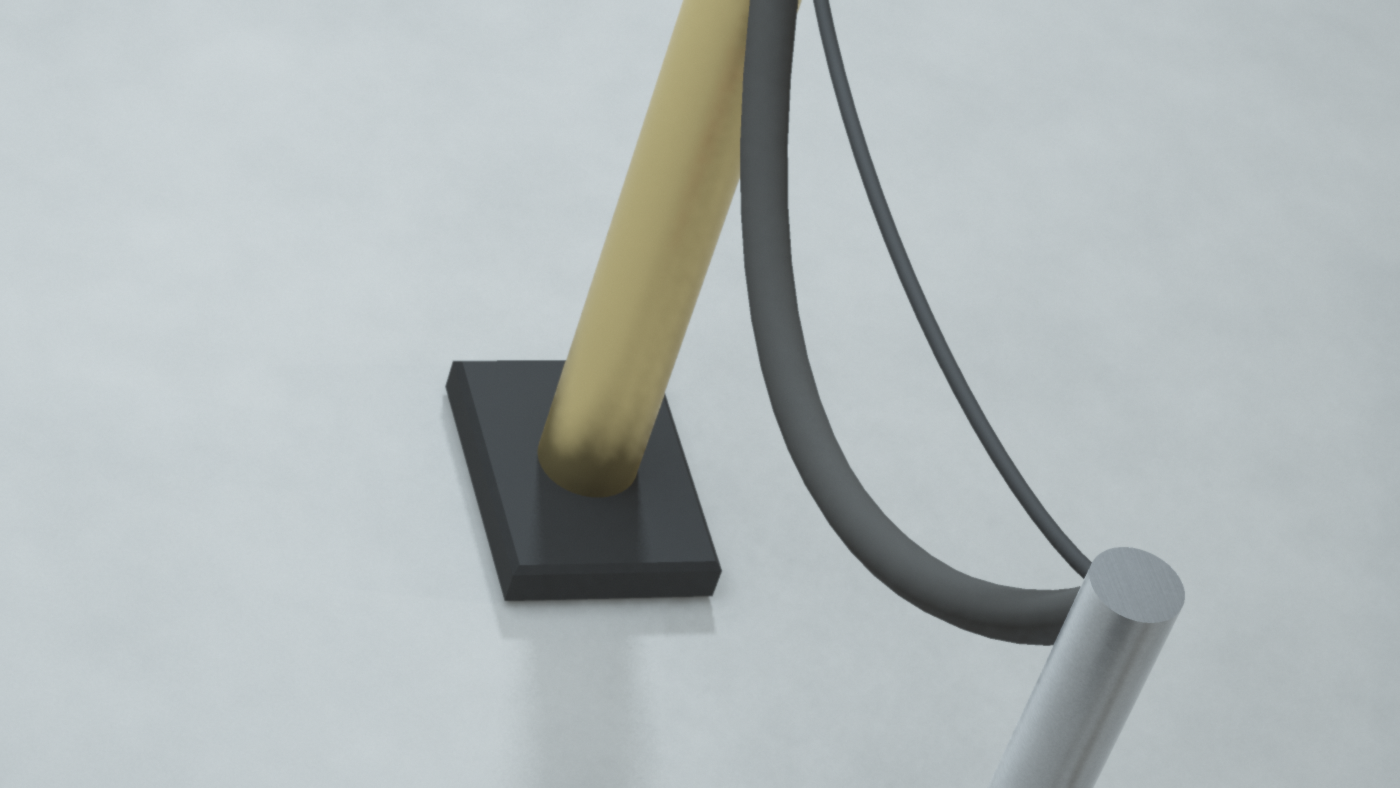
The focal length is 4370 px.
Estimate depth: the point at (257, 279). I need it in cm. Round it. Spell it out.
Answer:
One hundred twenty-nine centimetres
Tell me the distance from the camera to the point at (727, 190). I need it in cm. Round it. Spell it out.
Answer:
One hundred sixteen centimetres
need distance the point at (140, 411) to the point at (727, 190)
I need it in cm. Round it. Spell it out.
Answer:
Nineteen centimetres
distance camera the point at (140, 411)
I need it in cm. Round it. Spell it out.
Answer:
One hundred twenty-four centimetres
